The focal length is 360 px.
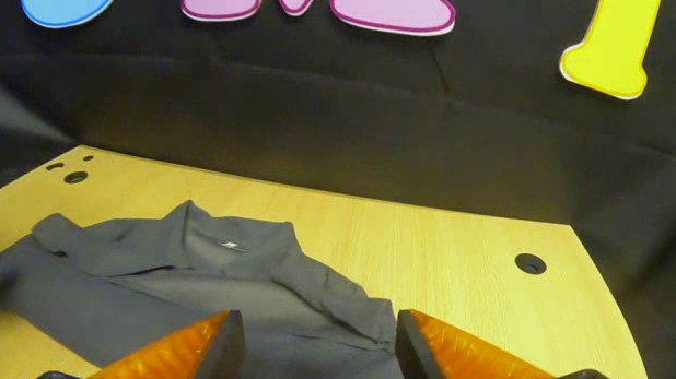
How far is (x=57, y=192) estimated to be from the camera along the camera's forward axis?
1.621ft

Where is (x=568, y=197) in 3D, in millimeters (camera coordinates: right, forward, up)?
(402, 519, -22)

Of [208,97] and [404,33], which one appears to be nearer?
[404,33]

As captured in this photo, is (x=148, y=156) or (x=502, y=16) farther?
(x=148, y=156)

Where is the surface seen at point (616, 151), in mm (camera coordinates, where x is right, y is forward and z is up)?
(454, 434, 60)

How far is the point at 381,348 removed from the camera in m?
0.305

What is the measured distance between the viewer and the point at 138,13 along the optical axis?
393mm

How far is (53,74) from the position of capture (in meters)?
0.483

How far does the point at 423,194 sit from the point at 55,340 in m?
0.567

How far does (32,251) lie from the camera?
335 millimetres

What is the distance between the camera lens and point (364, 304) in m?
0.361

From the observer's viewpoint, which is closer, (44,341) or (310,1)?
(44,341)

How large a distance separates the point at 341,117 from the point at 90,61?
1.502ft

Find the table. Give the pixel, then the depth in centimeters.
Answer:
[489, 301], 40.1 centimeters

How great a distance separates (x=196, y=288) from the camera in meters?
0.365

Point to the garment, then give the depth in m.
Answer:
[282,360], 0.280 m

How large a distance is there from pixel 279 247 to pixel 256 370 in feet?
0.660

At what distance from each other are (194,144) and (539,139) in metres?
0.564

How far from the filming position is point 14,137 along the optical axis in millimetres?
516
